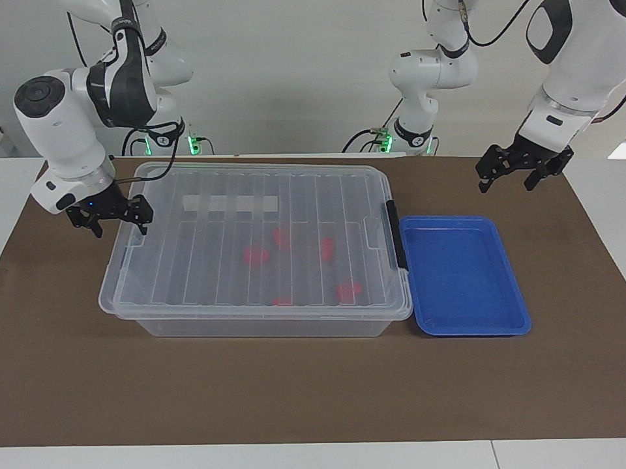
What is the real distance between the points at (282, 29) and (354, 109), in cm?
50.6
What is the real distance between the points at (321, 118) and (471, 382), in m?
1.393
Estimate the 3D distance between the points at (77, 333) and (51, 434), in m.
0.207
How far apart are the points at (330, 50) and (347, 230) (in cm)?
105.5
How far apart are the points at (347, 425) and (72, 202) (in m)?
0.659
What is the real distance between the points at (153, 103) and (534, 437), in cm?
95.5
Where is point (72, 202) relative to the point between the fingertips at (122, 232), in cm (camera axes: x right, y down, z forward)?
-0.5, -4.8, -18.2
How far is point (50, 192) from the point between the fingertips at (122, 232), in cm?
20.9
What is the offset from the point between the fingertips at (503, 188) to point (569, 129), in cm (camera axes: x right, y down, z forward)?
-1.5, -5.9, -20.1
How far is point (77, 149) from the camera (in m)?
0.594
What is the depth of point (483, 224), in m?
1.079
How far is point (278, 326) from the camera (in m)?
0.920
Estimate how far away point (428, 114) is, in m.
1.227
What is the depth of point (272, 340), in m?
0.904
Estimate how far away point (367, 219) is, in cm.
89.3
